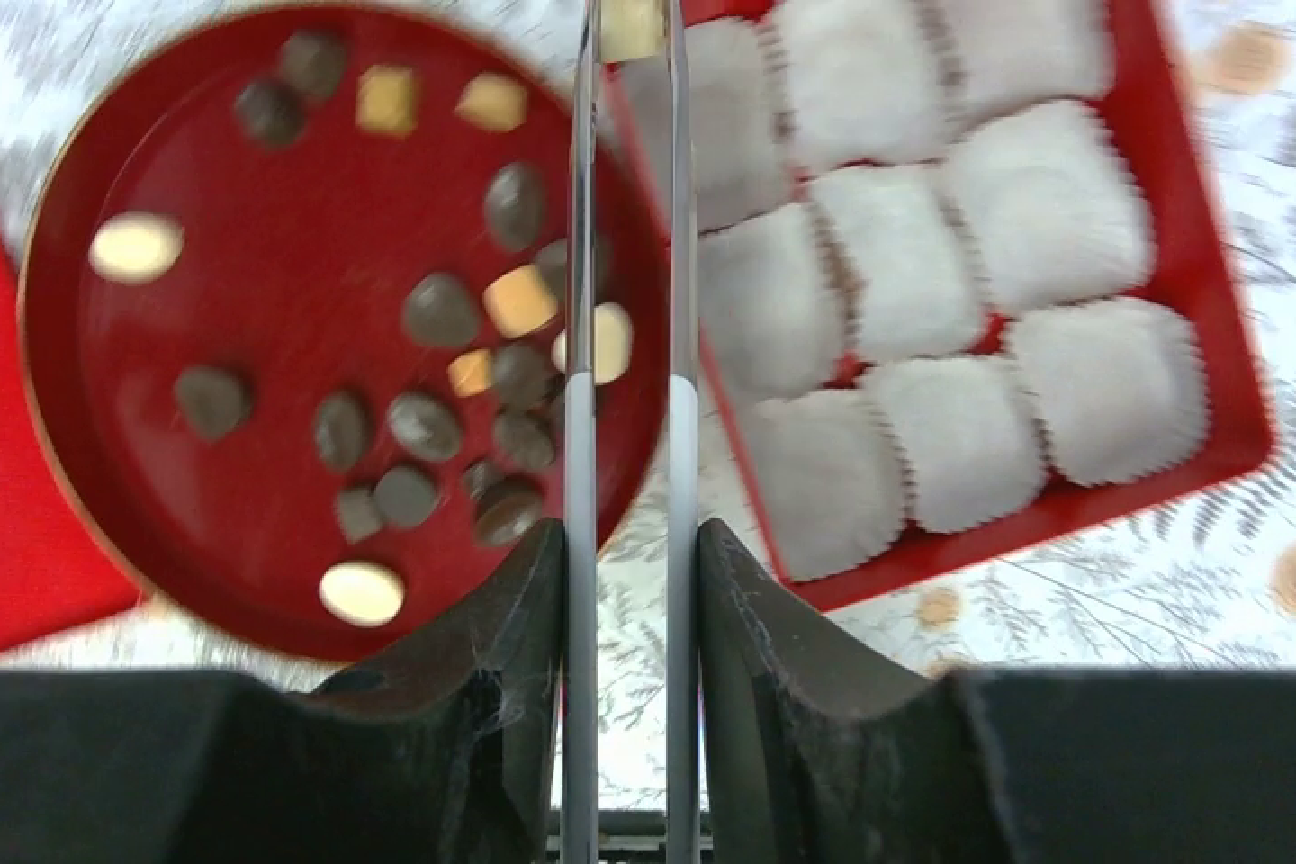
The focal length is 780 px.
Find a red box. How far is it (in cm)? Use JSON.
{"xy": [1140, 108], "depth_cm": 31.3}
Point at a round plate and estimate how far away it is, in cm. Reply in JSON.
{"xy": [323, 220], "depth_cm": 36.5}
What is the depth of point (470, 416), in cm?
37.0
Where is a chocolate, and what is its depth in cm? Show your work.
Position in the image: (211, 395)
Endpoints: (191, 368), (234, 428)
Apparent span = √((234 - 191)² + (428 - 368)²) = 74 px
Physical span ≈ 3.4 cm
Distance = focal length × physical span / apparent span = 780 × 3.4 / 74 = 35.8 cm
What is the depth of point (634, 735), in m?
0.395
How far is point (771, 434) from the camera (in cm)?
35.1
